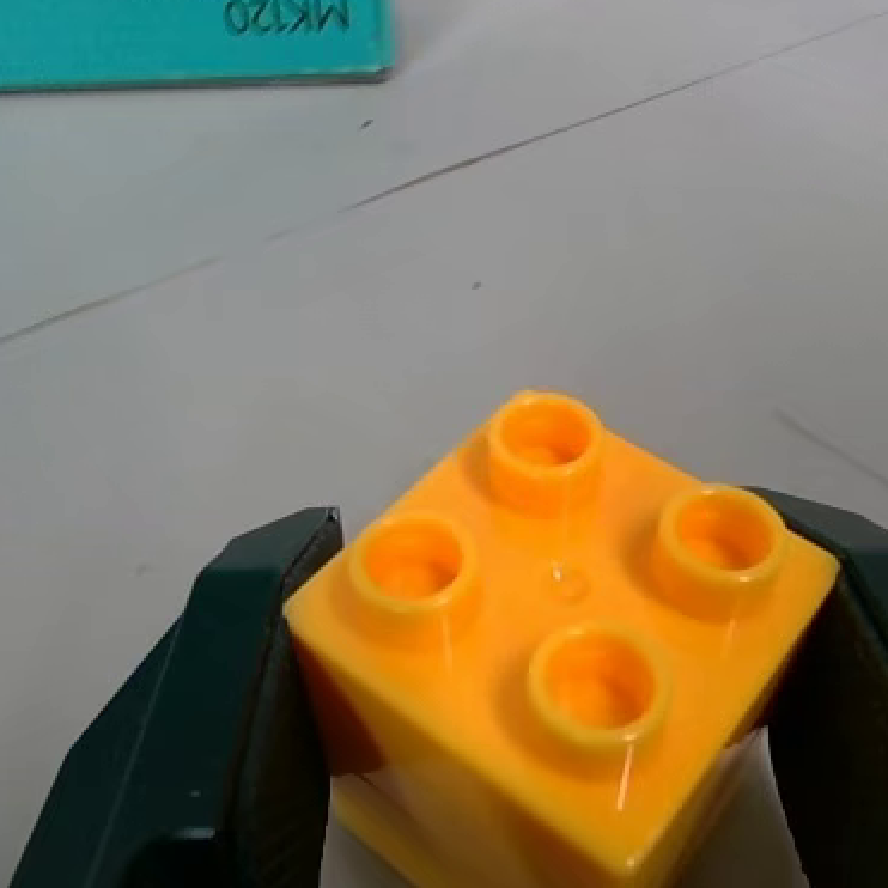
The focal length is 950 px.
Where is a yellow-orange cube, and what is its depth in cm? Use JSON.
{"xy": [544, 647], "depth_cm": 6.8}
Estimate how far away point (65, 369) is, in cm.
14.8
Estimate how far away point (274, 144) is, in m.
0.19
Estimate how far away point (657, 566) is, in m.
0.07
